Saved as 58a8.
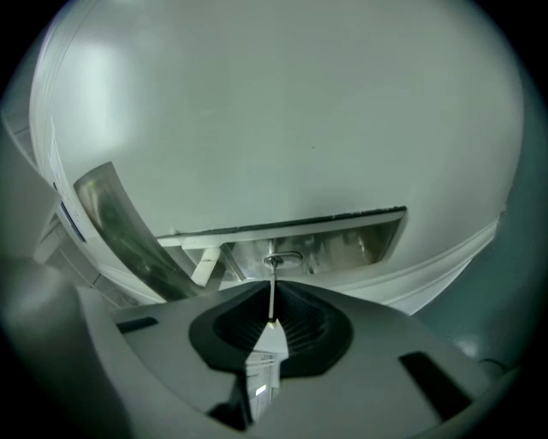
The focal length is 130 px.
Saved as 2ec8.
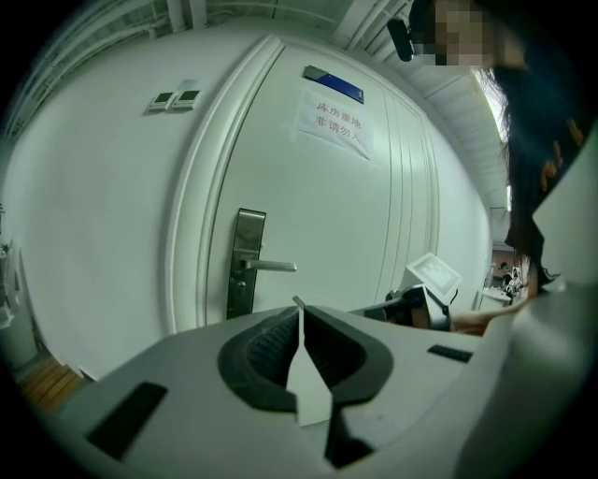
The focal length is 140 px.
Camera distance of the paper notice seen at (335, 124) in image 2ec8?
40.9 cm.
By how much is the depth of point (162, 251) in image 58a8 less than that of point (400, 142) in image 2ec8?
45.0 cm.
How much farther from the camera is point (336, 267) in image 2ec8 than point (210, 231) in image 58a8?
30.8 cm.
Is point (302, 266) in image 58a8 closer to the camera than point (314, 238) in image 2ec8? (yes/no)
Yes.
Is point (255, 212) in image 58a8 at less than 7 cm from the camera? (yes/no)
No.
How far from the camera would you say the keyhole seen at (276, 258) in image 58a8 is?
12.2 cm.
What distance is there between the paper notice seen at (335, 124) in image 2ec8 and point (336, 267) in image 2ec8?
49.1 cm.
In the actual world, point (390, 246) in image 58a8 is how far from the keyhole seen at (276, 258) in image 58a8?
13.3 cm.
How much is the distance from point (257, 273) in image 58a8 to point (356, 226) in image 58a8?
11.1 cm.
